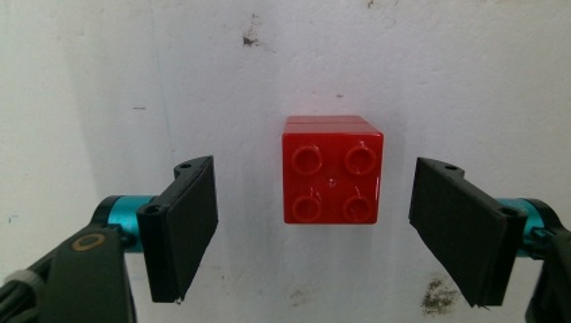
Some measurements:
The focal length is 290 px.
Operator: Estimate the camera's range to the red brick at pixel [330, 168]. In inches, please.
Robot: 3.4
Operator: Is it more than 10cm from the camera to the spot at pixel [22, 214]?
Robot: yep
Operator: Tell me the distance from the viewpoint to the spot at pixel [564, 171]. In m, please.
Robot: 0.128
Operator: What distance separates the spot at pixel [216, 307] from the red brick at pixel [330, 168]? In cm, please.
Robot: 11.2
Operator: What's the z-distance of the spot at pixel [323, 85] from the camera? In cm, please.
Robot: 12.1
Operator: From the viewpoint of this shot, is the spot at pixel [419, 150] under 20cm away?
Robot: yep
